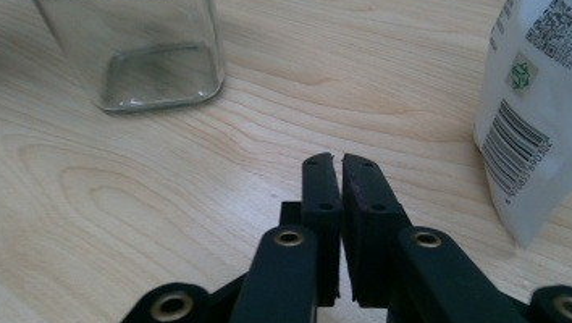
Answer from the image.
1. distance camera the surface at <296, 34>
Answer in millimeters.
247 mm
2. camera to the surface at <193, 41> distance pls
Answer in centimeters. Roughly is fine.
17 cm
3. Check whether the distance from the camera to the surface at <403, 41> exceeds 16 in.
no
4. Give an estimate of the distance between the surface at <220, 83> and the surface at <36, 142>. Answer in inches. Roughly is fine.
4 in
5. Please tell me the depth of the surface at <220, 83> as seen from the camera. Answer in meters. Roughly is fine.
0.20 m
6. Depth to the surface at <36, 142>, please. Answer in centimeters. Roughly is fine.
18 cm
